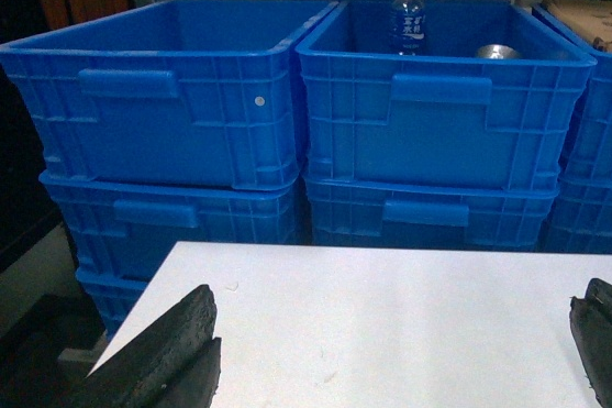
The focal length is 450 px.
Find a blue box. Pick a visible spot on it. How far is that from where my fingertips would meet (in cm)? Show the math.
Where the fingertips would meet: at (399, 290), depth: about 10.0 cm
Blue box: at (447, 118), depth: about 49.3 cm
Ahead = object depth - fingertip depth = 49.3 - 10.0 = 39.3 cm
Right of the fingertips: about 8.7 cm
Down from the fingertips: about -10.3 cm
Straight-line distance = sqrt(ahead^2 + right^2 + down^2) = sqrt(39.3^2 + 8.7^2 + (-10.3)^2) = 41.5 cm
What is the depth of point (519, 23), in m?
0.725
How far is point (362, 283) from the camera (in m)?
0.472
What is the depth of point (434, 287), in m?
0.468
